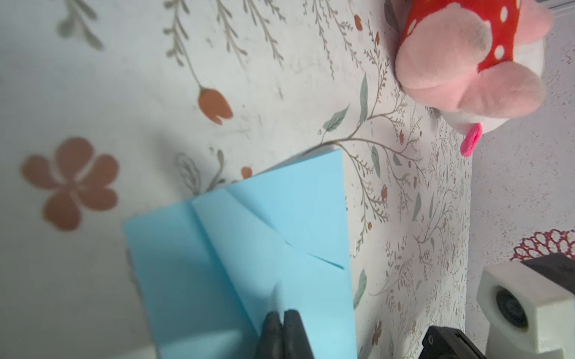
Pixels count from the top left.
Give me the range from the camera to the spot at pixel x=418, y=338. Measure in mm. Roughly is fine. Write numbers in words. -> two hundred seventy-two millimetres
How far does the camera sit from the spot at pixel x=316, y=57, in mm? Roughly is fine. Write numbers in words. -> one hundred fifteen millimetres
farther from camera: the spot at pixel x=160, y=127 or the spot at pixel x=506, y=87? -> the spot at pixel x=506, y=87
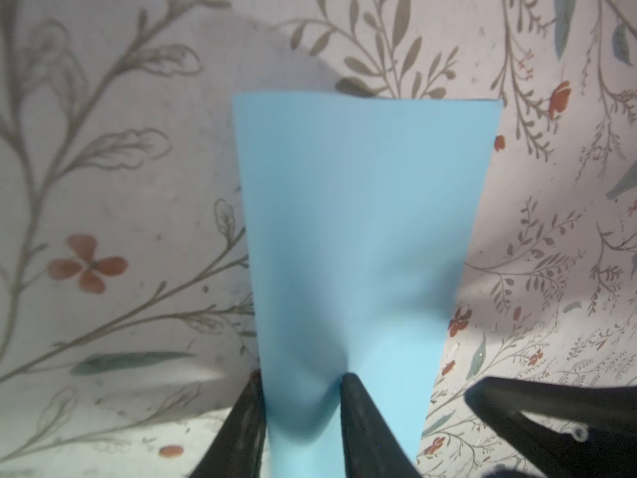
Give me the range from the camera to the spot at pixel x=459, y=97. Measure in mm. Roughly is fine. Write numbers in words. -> eighty-six millimetres
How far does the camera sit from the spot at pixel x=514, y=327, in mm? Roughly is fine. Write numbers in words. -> one hundred sixty-one millimetres
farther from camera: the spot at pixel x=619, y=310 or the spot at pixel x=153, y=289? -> the spot at pixel x=619, y=310
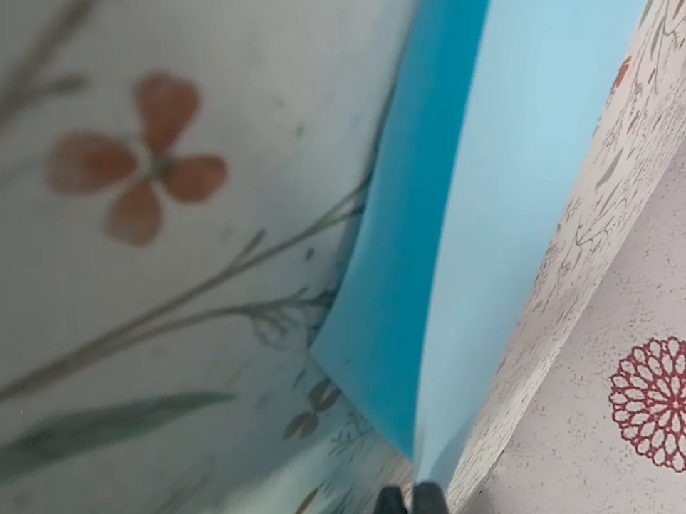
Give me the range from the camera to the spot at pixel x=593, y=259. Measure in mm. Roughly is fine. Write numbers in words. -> three hundred eighty-four millimetres
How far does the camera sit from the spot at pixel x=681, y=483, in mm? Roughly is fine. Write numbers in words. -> six hundred seven millimetres
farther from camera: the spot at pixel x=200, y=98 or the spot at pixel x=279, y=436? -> the spot at pixel x=279, y=436
